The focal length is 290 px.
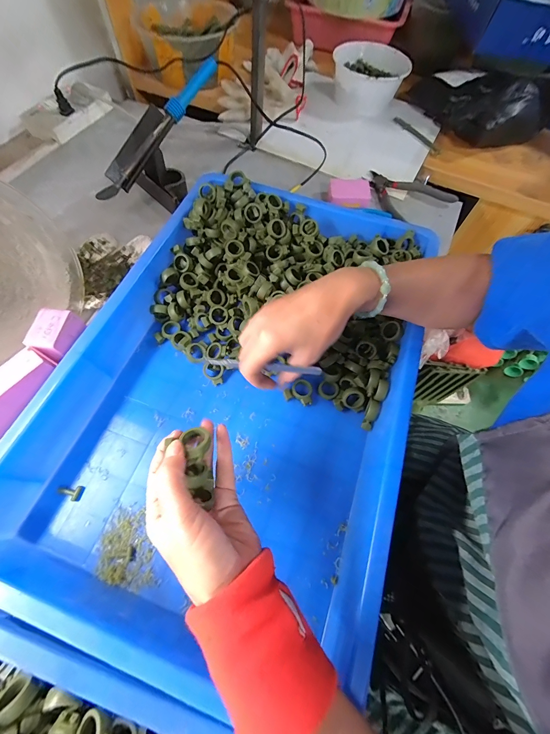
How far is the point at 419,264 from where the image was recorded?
32.0cm

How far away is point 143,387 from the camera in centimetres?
38.9

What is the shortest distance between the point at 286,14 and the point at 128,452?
1.193 meters

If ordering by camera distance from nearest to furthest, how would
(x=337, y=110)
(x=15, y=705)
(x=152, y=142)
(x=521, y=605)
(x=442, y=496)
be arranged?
(x=521, y=605), (x=15, y=705), (x=442, y=496), (x=152, y=142), (x=337, y=110)

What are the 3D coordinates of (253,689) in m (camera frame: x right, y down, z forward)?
(-0.013, 0.192, 0.175)

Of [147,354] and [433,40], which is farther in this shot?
[433,40]

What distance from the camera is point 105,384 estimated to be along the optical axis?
37.6 centimetres

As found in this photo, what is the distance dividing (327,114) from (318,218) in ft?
1.505

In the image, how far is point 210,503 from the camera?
255 mm

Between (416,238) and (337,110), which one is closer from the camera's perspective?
(416,238)

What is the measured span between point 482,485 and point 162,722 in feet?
0.985

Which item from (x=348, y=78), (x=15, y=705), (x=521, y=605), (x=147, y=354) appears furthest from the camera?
(x=348, y=78)

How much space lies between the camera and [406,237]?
1.415 ft

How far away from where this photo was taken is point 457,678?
313 millimetres

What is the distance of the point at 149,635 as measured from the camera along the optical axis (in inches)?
9.58

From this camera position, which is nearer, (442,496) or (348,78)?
(442,496)

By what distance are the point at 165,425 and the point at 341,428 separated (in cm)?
22.2

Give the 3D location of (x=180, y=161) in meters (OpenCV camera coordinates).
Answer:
(-0.198, -0.429, 0.613)

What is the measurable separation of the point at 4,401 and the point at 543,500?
0.498 meters

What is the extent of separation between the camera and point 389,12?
76.0 centimetres

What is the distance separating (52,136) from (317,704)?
945 millimetres

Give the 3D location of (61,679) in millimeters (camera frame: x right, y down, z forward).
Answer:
(-156, 228, 215)

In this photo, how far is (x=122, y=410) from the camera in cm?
37.5
